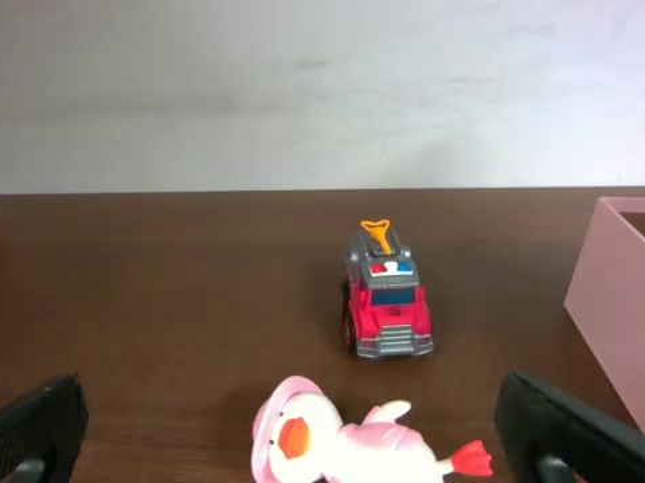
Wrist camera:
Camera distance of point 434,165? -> 610 mm
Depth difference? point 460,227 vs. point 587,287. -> 175 mm
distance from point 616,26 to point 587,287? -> 358 mm
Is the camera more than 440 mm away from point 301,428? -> no
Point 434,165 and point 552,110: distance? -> 157 mm
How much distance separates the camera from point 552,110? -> 568 mm
